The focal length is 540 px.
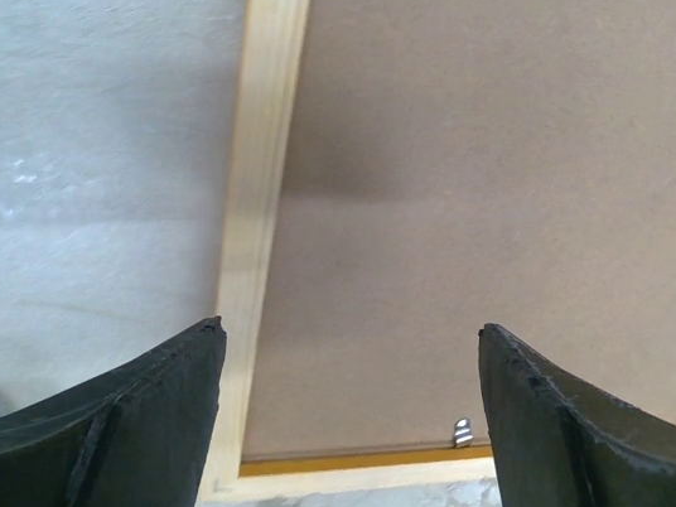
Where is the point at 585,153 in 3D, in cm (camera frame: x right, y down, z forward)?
(9.4, -3.8, 19.8)

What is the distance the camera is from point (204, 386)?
0.432 ft

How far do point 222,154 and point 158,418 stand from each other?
0.301ft

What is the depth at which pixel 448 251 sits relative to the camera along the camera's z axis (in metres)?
0.21

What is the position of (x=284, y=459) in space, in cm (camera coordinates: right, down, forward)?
(-2.4, 9.2, 24.7)

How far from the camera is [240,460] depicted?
9.41 inches

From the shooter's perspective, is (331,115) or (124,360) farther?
(124,360)

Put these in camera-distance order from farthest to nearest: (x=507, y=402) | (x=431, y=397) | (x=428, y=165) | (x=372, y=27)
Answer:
(x=431, y=397), (x=428, y=165), (x=372, y=27), (x=507, y=402)

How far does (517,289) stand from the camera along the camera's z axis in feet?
0.73

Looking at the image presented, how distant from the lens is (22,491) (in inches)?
2.59

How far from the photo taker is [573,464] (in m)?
0.08

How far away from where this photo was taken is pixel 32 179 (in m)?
0.17

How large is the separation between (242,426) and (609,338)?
17.4 centimetres

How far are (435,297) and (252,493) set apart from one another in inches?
4.80

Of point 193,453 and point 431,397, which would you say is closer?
point 193,453

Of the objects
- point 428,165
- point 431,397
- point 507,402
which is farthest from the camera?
point 431,397

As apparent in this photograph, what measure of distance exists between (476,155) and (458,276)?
0.167 feet

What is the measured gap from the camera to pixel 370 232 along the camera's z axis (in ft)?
0.65

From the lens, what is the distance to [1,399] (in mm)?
200

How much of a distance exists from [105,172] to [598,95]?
0.17 meters

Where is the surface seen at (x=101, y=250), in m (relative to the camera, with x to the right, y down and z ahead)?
(-0.075, -0.001, 0.180)

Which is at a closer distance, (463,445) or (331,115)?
(331,115)
